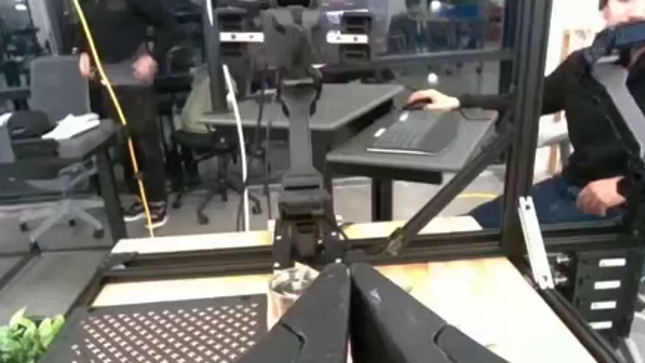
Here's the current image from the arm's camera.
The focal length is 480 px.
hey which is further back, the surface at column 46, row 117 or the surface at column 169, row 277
It would be the surface at column 46, row 117.
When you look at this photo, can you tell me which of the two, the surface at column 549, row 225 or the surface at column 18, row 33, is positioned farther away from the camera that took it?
The surface at column 18, row 33 lies farther out.
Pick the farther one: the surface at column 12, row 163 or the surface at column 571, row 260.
The surface at column 12, row 163 is further.
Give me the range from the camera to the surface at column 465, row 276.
About 80.0 cm.
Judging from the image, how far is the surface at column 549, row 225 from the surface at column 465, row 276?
Somewhere around 21.1 cm.
